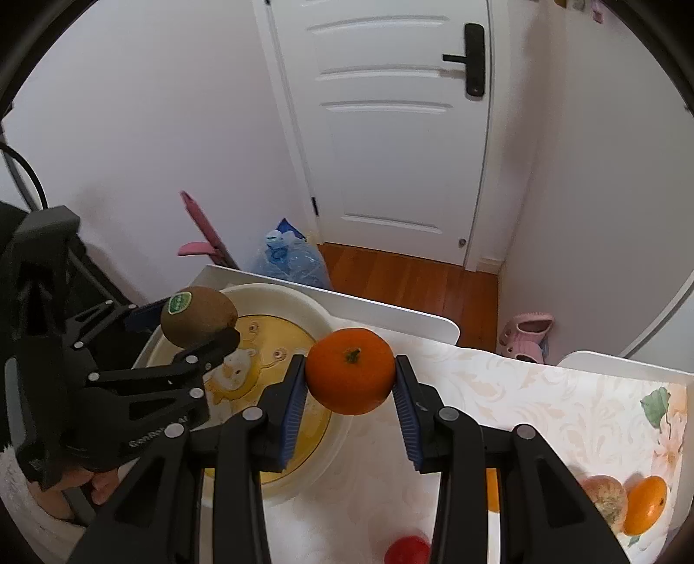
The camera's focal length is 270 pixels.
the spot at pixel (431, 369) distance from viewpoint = 0.204 m
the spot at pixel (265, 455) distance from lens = 0.061 m
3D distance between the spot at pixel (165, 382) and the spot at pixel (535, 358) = 0.650 m
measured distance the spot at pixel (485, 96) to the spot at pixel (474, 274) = 0.827 m
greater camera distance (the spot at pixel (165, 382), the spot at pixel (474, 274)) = the spot at pixel (474, 274)
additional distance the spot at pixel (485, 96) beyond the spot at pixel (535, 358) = 0.113 m
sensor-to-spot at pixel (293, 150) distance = 1.023 m
